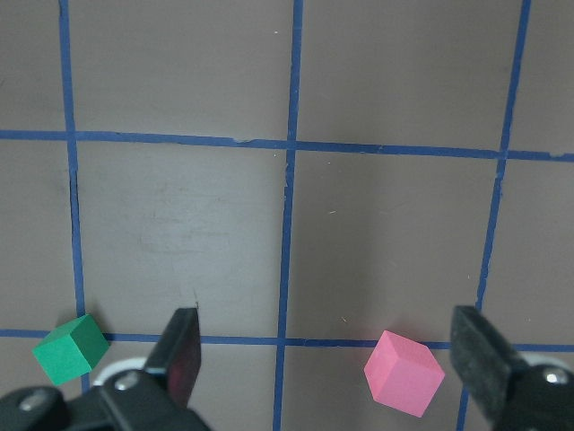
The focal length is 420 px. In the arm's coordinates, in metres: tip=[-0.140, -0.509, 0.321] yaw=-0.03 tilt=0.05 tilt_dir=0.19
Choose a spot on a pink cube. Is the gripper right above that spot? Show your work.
Pink cube: at (404, 373)
Going straight down, the gripper lands at: (295, 193)
Offset right in the picture ≈ 0.111 m
Offset up in the picture ≈ -0.190 m
Picture right, in the arm's axes = (cos(yaw), sin(yaw)) = (cos(-0.03), sin(-0.03)) = (1.000, -0.030)
Picture up, in the arm's axes = (-sin(yaw), cos(yaw)) = (0.030, 1.000)
Move = offset right × picture right + offset up × picture up = 0.111 × (1.000, -0.030) + (-0.190) × (0.030, 1.000) = (0.105, -0.193) m
Target = tip + move = (-0.140, -0.509) + (0.105, -0.193) = (-0.035, -0.702) m
Length of the move = √(0.105² + (-0.193)²) = 0.220 m
Lined up (within 0.02 m)? 0.220 ≥ 0.02, so no
